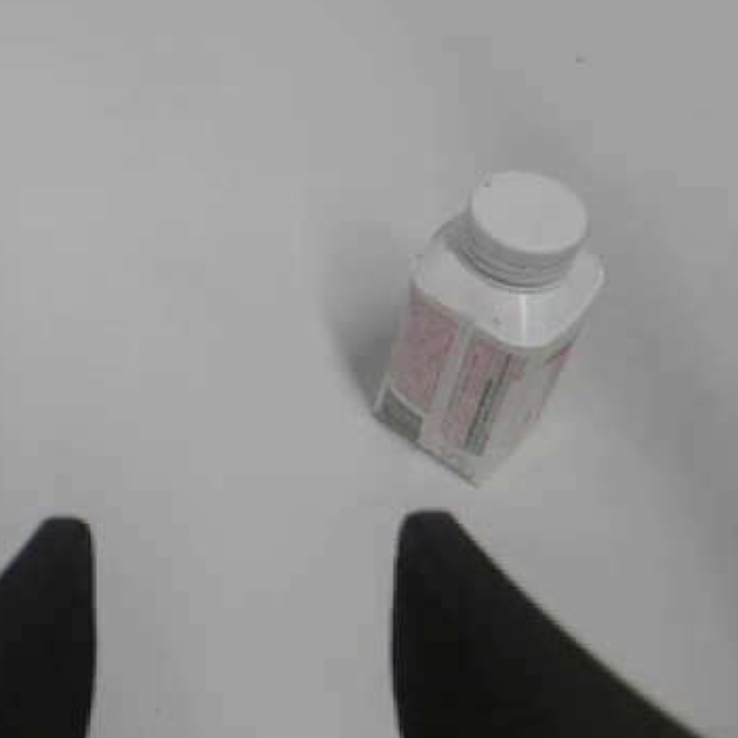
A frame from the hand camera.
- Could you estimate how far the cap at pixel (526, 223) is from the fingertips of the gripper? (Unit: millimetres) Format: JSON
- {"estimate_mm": 229}
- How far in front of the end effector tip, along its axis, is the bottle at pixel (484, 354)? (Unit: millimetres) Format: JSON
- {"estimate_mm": 212}
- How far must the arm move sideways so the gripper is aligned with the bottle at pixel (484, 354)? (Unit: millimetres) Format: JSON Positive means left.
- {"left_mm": -81}
